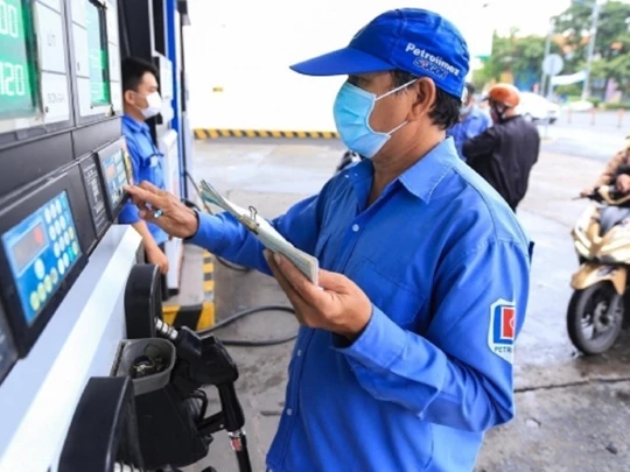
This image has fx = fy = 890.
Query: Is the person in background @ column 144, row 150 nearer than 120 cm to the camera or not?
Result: No
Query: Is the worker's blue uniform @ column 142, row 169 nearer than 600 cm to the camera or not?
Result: Yes
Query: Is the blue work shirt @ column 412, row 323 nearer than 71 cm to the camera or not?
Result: No
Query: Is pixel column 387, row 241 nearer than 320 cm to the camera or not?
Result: Yes
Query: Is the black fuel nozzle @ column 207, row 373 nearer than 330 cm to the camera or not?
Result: Yes
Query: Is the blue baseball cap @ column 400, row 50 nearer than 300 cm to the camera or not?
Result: Yes
